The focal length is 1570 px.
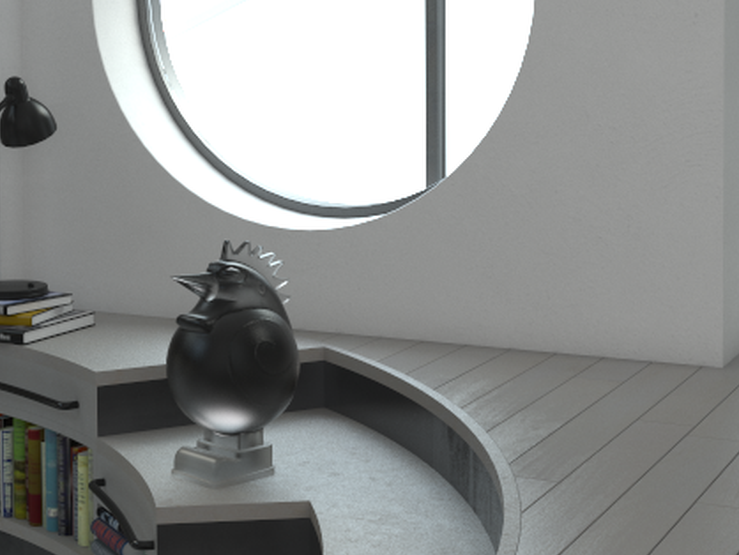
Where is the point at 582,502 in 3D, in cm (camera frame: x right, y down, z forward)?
(39, 41, 301)

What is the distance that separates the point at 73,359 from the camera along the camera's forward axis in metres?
4.27

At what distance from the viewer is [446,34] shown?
41.5 meters

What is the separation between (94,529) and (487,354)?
116 cm

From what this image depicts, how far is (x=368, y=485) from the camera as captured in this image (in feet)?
12.2

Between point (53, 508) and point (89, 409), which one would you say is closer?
point (89, 409)

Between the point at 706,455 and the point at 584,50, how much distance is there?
4.38 ft

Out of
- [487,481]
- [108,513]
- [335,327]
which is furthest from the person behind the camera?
[335,327]

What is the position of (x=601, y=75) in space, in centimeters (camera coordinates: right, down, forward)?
(62, -55, 425)

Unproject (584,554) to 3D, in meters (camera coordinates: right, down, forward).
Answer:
(0.35, 0.46, 2.71)

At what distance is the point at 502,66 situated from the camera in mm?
41354

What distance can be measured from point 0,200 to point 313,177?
2015 centimetres

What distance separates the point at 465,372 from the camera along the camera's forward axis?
4.15 metres

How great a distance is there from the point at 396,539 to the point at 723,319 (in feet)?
4.35

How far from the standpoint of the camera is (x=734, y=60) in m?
4.23

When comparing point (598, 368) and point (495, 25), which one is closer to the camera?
point (598, 368)

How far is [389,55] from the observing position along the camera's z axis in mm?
24765

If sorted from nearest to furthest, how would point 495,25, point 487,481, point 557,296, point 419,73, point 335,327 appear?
point 487,481 → point 557,296 → point 335,327 → point 419,73 → point 495,25

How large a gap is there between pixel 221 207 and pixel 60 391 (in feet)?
2.71

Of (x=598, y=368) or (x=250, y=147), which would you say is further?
(x=250, y=147)

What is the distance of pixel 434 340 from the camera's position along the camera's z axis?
15.0 ft

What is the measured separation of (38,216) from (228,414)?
1.68 meters

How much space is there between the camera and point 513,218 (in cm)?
441
